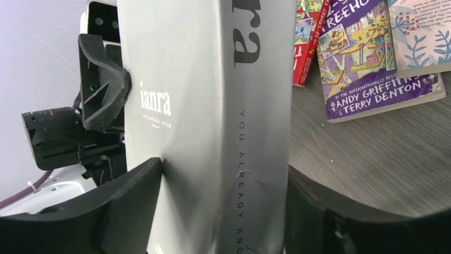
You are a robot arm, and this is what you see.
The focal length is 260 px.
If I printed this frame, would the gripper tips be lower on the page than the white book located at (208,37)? yes
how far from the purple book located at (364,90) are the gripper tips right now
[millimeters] 270
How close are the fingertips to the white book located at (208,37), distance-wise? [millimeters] 79
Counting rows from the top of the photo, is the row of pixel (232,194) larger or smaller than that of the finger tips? larger
